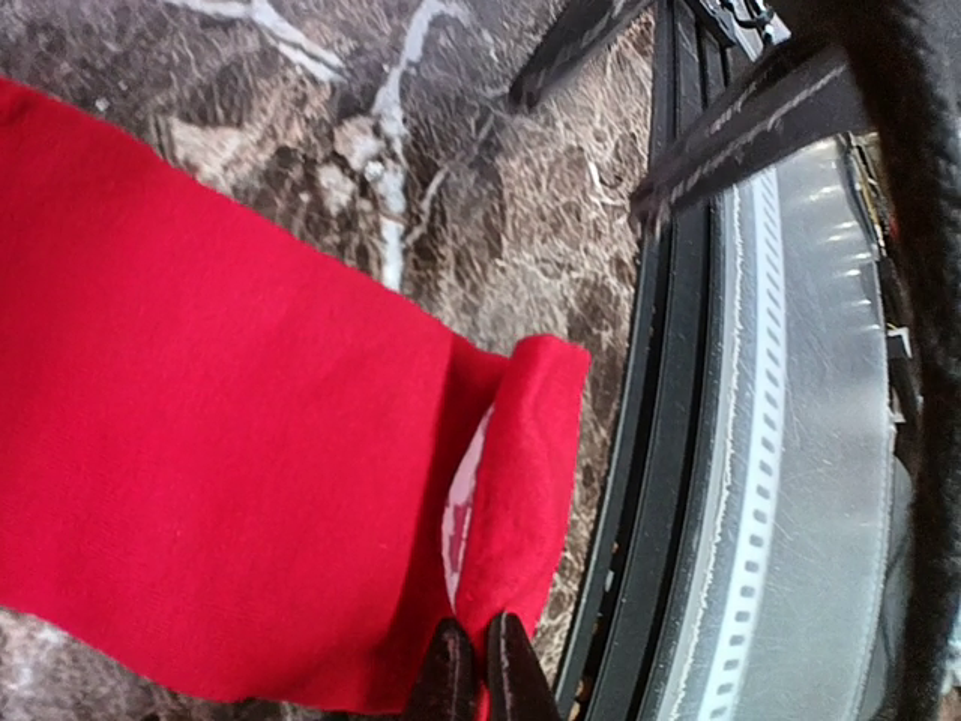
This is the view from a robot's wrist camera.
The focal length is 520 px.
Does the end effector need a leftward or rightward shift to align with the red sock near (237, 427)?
left
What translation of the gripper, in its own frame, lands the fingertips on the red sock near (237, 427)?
left: 4.0 cm, up: 4.2 cm, forward: 0.6 cm
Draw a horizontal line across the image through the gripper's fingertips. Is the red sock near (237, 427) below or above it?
above
